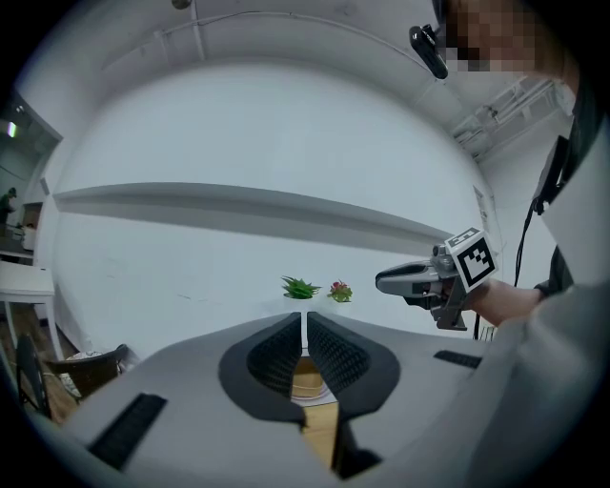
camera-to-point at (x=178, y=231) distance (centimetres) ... 58.9
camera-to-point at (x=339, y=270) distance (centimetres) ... 72.4
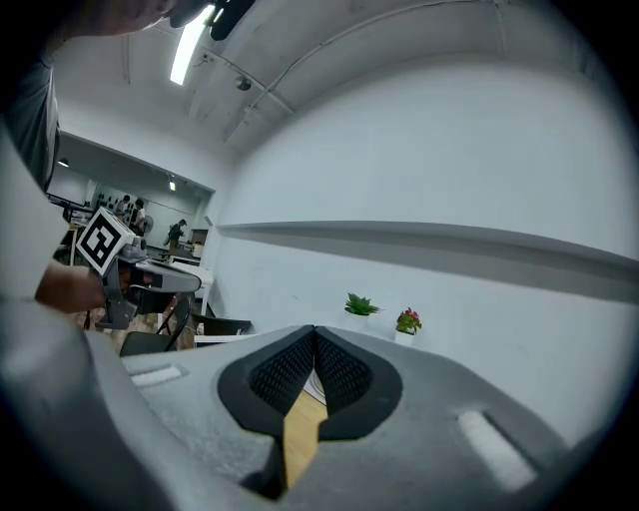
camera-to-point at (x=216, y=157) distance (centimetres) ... 231.5
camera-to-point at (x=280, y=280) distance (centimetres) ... 118.3
